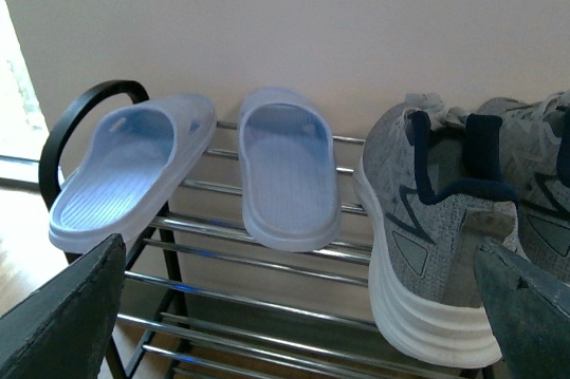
20 centimeters forward along the gripper axis — would that still leave it short of the grey sneaker seen at <433, 193>? Yes or no?
no
How far is the pale blue rubber slide seen at <290, 188> beyond where the jaws currently end, along the gripper axis?
23.2 centimeters
What lateral offset do the fingertips have to make up to be aligned with the grey sneaker seen at <433, 193>?
right: 8.5 centimeters
